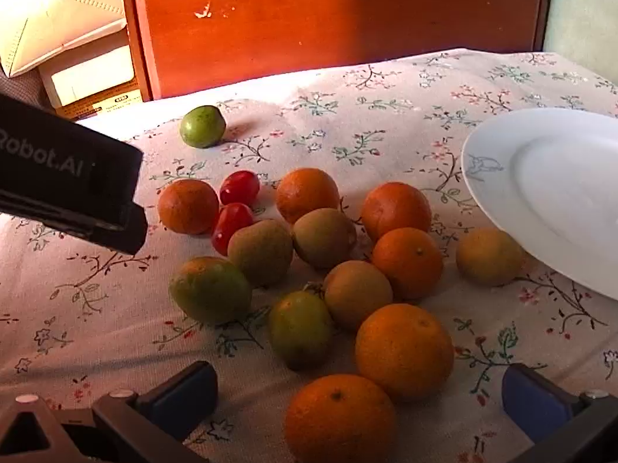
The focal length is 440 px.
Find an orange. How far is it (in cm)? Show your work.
Position in the image: (402, 345)
Endpoints: (366, 320), (443, 382)
Apparent span = √((443 − 366)² + (382 − 320)²) = 99 px
Physical span ≈ 3.3 cm
Depth = focal length × physical span ÷ apparent span = 440 × 3.3 ÷ 99 = 14.7 cm
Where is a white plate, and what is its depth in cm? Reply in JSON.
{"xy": [608, 202], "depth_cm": 23.1}
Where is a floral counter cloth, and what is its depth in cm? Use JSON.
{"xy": [63, 319], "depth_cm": 17.1}
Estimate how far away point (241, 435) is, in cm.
13.8
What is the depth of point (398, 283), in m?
0.18
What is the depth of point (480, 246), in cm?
18.3
